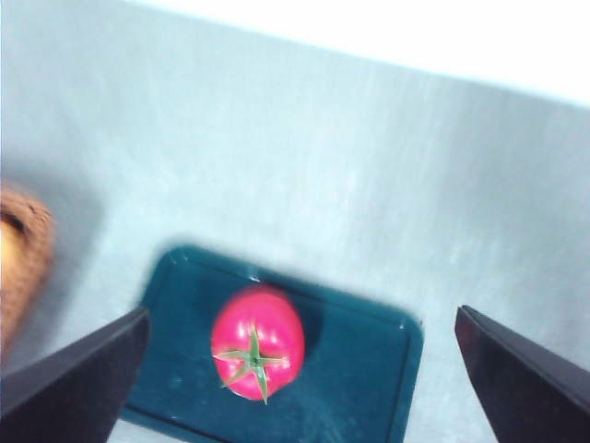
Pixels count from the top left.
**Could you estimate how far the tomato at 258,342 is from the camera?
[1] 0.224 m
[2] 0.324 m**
[2] 0.324 m

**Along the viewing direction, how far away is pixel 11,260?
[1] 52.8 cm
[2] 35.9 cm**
[2] 35.9 cm

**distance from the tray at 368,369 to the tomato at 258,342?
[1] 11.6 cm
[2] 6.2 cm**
[1] 11.6 cm

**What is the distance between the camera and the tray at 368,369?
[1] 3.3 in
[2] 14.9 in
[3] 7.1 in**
[2] 14.9 in

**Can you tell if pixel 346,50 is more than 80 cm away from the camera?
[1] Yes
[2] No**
[2] No

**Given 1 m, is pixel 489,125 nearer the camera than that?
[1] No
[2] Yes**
[2] Yes

